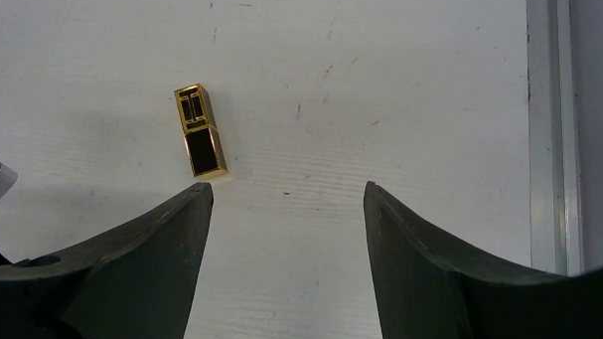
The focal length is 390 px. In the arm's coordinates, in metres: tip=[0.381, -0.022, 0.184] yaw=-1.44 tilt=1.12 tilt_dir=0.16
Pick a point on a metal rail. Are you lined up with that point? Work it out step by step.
Metal rail: pixel (546, 84)
Going straight down, the gripper lands at: (310, 219)
Gap right in the picture ≈ 0.198 m
Gap up in the picture ≈ 0.110 m
Picture right, in the arm's axes = (cos(yaw), sin(yaw)) = (cos(-1.44), sin(-1.44)) = (0.130, -0.991)
Picture up, in the arm's axes = (-sin(yaw), cos(yaw)) = (0.991, 0.130)
Move = gap right × picture right + gap up × picture up = 0.198 × (0.130, -0.991) + 0.110 × (0.991, 0.130) = (0.135, -0.182) m
New position = tip + move = (0.381, -0.022) + (0.135, -0.182) = (0.516, -0.204) m
Distance to move = √(0.135² + (-0.182)²) = 0.227 m
Lined up (within 0.02 m)? 0.227 ≥ 0.02, so no
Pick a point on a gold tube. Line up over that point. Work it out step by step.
Gold tube: pixel (201, 132)
Going straight down, the gripper lands at: (310, 219)
Gap right in the picture ≈ -0.084 m
Gap up in the picture ≈ 0.066 m
Picture right, in the arm's axes = (cos(yaw), sin(yaw)) = (cos(-1.44), sin(-1.44)) = (0.130, -0.991)
Picture up, in the arm's axes = (-sin(yaw), cos(yaw)) = (0.991, 0.130)
Move = gap right × picture right + gap up × picture up = -0.084 × (0.130, -0.991) + 0.066 × (0.991, 0.130) = (0.054, 0.092) m
New position = tip + move = (0.381, -0.022) + (0.054, 0.092) = (0.435, 0.070) m
Distance to move = √(0.054² + 0.092²) = 0.107 m
Lined up to begin with (within 0.02 m)? 0.107 ≥ 0.02, so no
